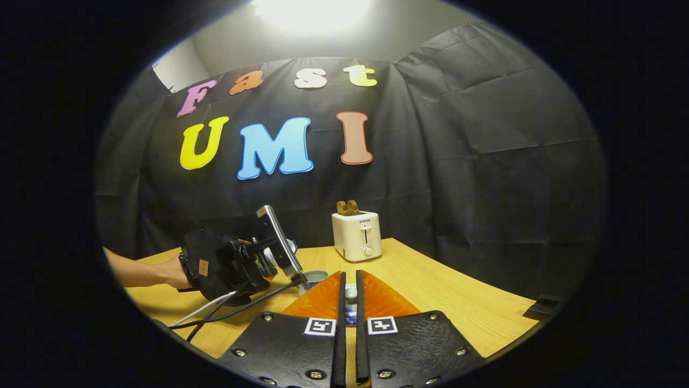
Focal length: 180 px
**From where this photo was taken, how far away is the white toaster at column 357, row 235? Give it in cm.**
50.0 centimeters

**How far is the white toaster at column 357, row 235 from pixel column 322, row 131? Give it in cm.**
56.7 centimeters

**Which has the lower depth value, pixel column 322, row 131 or pixel column 344, row 262?**
pixel column 344, row 262

**Please report the distance between the lens and pixel column 210, row 170. Give it in cm.**
62.6 centimeters

**When you look at this picture and think about how far things are from the camera, which would you say is nearer, pixel column 306, row 102 or pixel column 219, row 147?**
pixel column 219, row 147

**Give me the range from the camera to pixel column 272, row 155. Give it in cm.**
70.4 centimeters

**Using depth, how far is pixel column 272, row 155 from pixel column 219, row 147? Give it in cm.**
31.1 centimeters

**From the camera's point of view, is pixel column 276, row 179 more than 90 centimeters away? Yes or no?**
no

